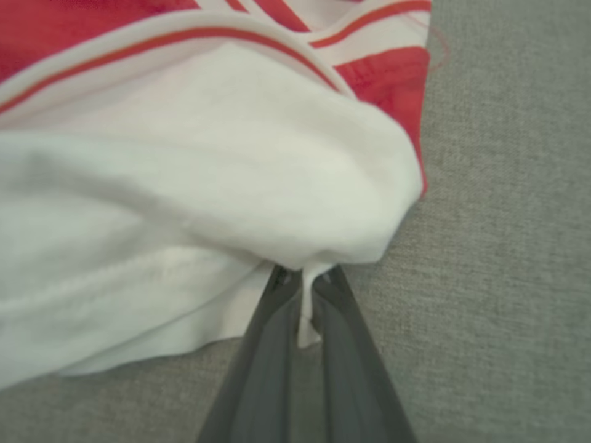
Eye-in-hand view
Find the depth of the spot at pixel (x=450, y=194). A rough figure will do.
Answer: Approx. 4 inches.
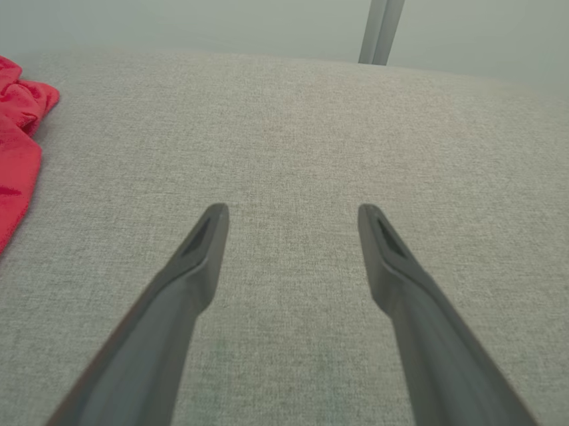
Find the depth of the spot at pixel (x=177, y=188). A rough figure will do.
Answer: Approx. 8 inches.
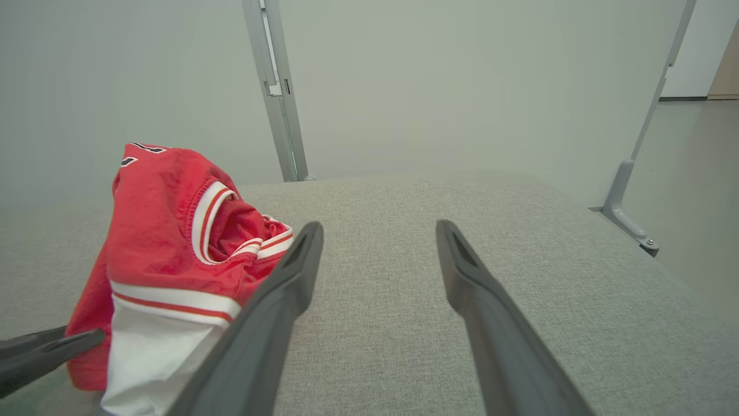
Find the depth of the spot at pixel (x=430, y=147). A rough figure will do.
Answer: Approx. 25 inches.
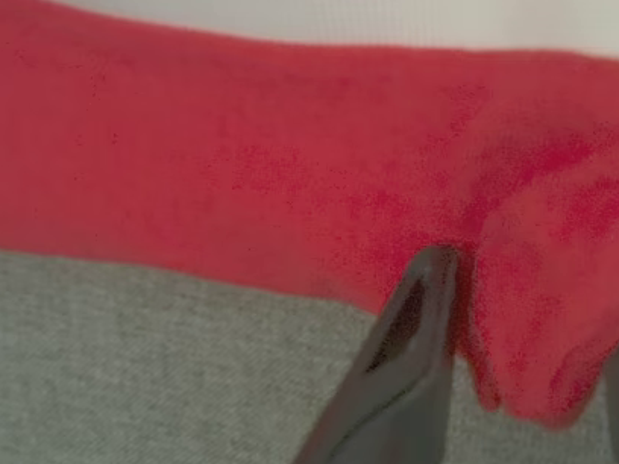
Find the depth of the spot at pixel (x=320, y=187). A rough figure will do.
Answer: Approx. 5 inches.
